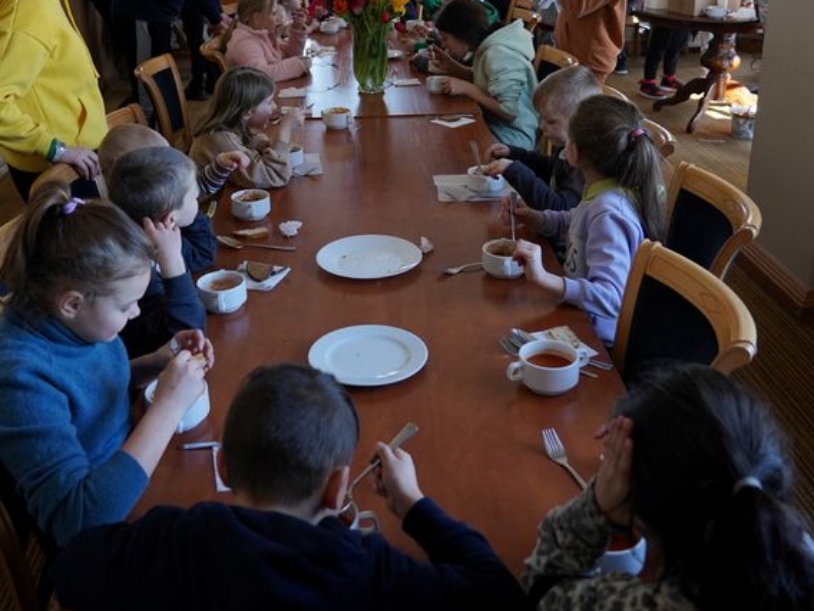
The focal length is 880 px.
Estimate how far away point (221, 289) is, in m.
1.68
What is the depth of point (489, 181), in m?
2.27
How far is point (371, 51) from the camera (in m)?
3.44
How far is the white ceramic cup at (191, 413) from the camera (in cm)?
133.0
